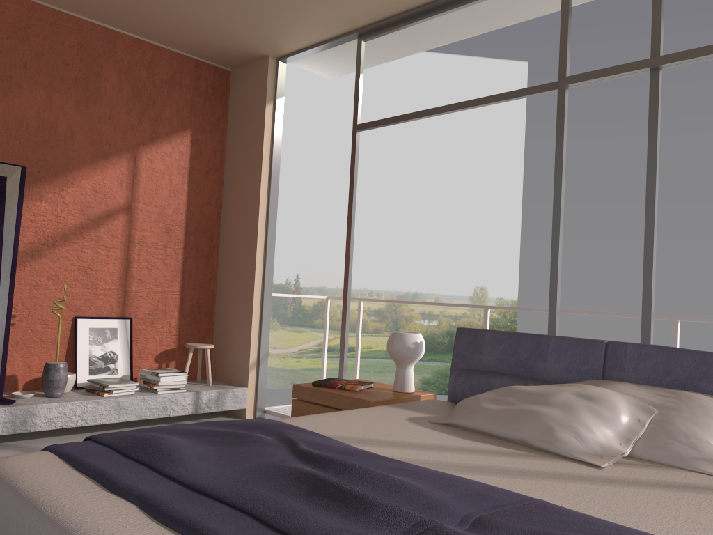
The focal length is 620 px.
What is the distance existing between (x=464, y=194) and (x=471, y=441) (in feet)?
69.6

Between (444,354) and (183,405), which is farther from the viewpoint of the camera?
(444,354)

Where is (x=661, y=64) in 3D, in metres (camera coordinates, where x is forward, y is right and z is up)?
(3.18, 1.57, 1.04)

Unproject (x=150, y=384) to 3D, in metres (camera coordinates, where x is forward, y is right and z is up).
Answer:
(4.80, -1.61, -0.91)

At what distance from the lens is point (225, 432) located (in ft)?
7.00

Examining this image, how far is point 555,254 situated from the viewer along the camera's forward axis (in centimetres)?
351

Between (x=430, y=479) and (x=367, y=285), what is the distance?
68.0 ft

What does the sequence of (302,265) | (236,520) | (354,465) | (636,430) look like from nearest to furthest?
1. (236,520)
2. (354,465)
3. (636,430)
4. (302,265)

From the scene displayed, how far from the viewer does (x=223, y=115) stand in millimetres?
5752

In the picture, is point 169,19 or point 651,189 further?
point 169,19

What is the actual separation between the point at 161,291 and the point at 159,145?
1.25 m

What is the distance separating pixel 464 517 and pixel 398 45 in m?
4.34

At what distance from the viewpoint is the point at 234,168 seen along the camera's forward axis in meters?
5.65

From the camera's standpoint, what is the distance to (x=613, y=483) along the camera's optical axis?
190cm

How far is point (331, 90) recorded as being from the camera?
2262 cm

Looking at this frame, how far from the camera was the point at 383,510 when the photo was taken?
137 cm

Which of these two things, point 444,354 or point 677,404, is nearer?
point 677,404

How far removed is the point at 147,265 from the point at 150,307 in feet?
1.17

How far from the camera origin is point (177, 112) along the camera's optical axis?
541 centimetres

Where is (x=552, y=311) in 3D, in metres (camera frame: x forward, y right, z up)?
(3.50, 1.11, -0.25)

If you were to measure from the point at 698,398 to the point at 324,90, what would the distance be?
2156 cm

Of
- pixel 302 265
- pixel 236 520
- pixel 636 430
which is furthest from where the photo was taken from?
pixel 302 265

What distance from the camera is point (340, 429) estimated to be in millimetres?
2446
